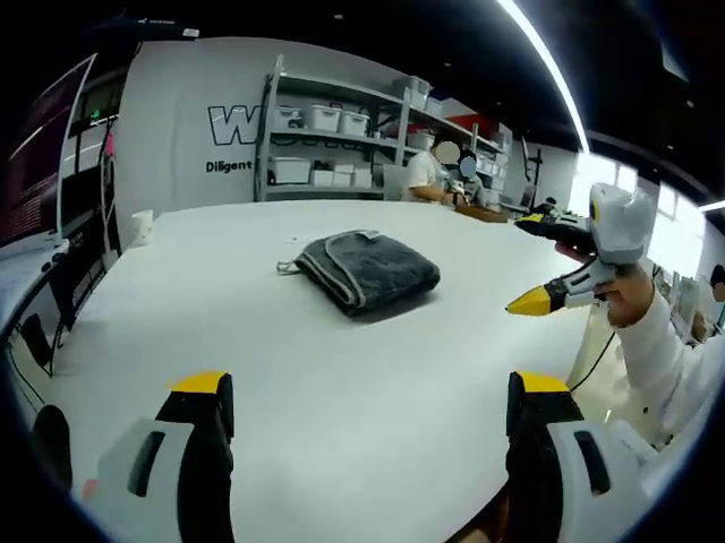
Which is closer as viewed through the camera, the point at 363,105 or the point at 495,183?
the point at 363,105

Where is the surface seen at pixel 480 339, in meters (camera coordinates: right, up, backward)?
(0.154, -0.094, -0.287)

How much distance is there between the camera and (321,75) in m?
2.173

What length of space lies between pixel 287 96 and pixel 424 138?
1.805 metres

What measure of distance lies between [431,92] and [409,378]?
4439mm

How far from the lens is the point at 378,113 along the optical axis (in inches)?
110.29

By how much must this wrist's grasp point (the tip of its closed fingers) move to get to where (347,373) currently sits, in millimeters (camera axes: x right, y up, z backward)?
(-17, -52, -97)

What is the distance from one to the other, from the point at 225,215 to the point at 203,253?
392 mm

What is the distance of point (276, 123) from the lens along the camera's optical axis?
71.62 inches

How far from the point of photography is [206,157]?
1928 millimetres

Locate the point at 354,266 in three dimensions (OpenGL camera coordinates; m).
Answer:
(-0.017, 0.005, -0.330)

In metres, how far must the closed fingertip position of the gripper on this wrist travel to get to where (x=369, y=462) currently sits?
0.094

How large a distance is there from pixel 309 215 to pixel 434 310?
2.035ft

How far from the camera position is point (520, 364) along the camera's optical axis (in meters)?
0.242

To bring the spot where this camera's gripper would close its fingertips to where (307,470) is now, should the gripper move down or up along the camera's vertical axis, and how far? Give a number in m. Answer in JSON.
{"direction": "down", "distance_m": 0.093}

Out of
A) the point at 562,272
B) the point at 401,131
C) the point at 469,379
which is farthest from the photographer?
the point at 401,131

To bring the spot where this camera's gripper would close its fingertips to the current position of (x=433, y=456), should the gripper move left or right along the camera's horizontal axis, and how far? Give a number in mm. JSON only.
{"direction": "right", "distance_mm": 55}

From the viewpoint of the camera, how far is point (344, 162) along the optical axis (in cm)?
291.1

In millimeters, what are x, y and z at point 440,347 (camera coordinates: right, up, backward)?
(89, -94, -270)

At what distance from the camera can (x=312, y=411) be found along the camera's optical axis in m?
0.175

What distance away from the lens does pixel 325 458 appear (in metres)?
0.135

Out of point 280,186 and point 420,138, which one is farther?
point 420,138

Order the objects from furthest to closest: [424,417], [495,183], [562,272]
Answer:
[495,183], [562,272], [424,417]

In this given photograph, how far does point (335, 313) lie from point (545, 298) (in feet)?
0.825

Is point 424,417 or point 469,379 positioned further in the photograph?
point 469,379

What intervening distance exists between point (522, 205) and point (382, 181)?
179.0 centimetres

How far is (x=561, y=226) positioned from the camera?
9.13 inches
